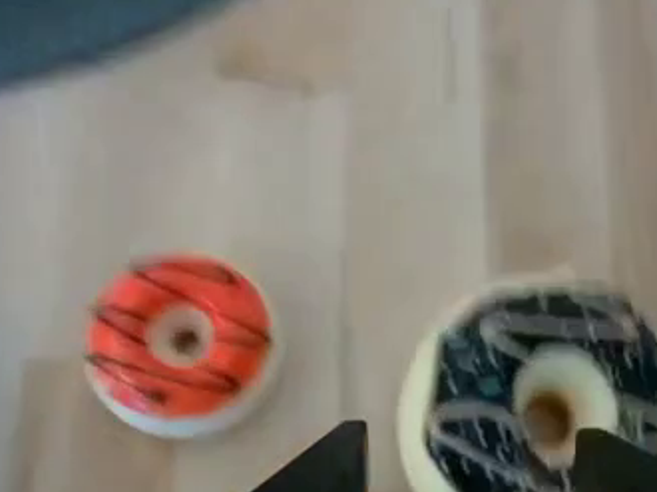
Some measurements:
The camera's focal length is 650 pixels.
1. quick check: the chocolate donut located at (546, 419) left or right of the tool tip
right
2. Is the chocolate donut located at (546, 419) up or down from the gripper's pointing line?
down
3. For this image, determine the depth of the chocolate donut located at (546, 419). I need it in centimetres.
17.2
